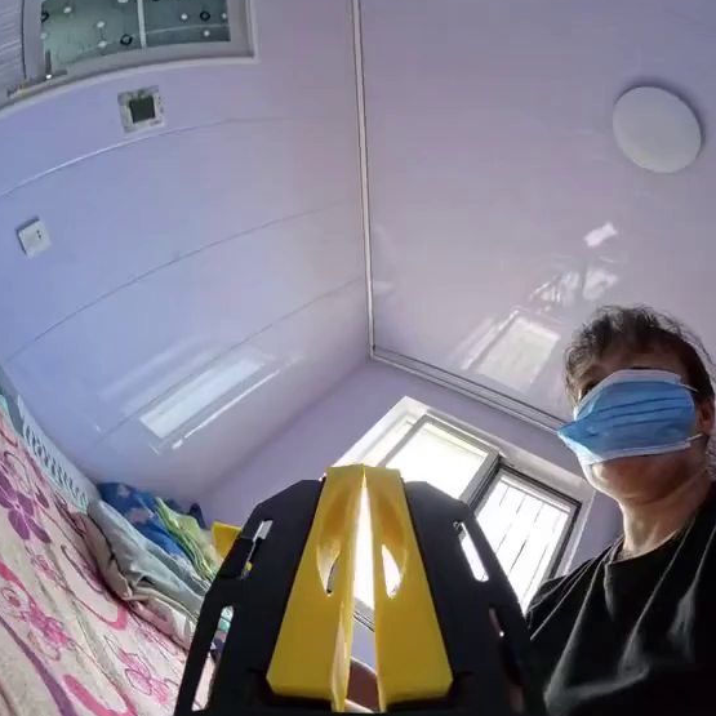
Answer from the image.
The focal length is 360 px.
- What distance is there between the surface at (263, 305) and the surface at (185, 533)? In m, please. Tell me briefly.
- approx 1.48 m
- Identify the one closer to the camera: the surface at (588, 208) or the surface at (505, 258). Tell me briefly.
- It's the surface at (588, 208).
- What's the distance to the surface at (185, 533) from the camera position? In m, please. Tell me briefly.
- About 1.60 m from the camera.
